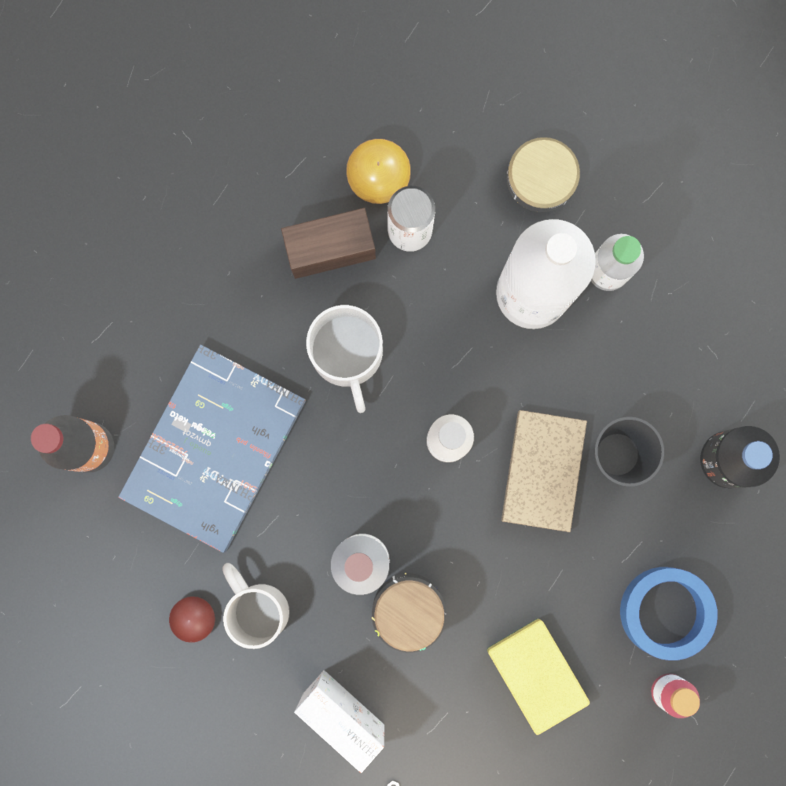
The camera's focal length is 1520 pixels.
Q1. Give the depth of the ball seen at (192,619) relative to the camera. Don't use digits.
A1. six feet

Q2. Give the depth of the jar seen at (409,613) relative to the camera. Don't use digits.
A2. five feet

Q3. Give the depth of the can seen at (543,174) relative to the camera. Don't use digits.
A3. six feet

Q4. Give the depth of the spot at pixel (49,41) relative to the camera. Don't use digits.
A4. six feet

